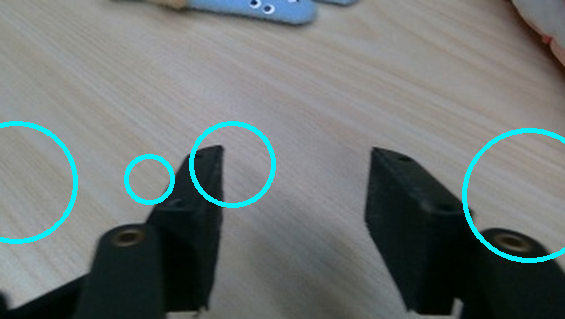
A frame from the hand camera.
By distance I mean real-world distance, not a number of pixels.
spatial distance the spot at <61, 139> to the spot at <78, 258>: 5.0 cm
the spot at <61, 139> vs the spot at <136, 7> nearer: The spot at <61, 139>
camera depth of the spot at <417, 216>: 7.4 cm
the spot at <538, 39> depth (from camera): 17.3 cm
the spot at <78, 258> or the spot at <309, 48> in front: The spot at <78, 258>
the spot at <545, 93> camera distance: 15.9 cm
